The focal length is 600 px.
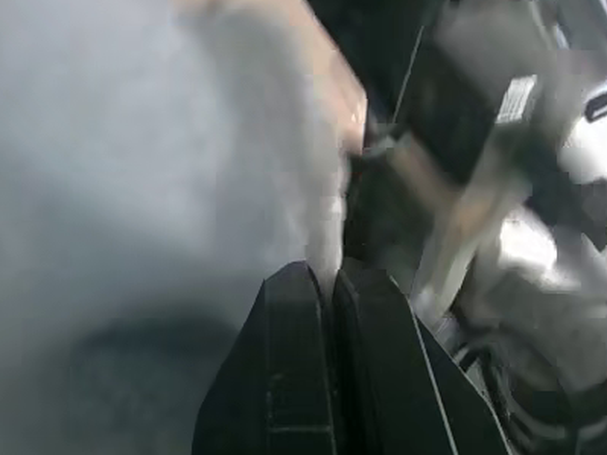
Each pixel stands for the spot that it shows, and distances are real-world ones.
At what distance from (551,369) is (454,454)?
0.24 metres

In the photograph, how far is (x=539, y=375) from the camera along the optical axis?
0.902 ft

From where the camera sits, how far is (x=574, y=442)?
0.29 metres

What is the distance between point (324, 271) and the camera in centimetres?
8.7

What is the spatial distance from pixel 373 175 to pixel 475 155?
3.8 centimetres

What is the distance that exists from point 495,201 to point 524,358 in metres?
0.12

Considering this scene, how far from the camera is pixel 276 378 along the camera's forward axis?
0.211 feet

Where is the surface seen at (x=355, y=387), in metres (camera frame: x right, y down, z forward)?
(0.006, 0.017, 0.065)

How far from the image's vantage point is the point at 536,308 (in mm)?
263

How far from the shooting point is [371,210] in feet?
0.64

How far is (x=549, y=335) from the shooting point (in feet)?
0.87

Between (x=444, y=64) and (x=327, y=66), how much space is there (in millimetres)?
442

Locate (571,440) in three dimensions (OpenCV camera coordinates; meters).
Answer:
(0.129, 0.103, 0.294)

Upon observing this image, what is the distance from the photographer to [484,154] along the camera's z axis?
16.0cm

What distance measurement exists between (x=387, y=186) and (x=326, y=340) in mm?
122

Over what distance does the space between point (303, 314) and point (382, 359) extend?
0.040ft

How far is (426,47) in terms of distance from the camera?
0.16 metres

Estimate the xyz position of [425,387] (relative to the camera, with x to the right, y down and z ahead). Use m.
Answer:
(0.013, 0.017, 0.064)
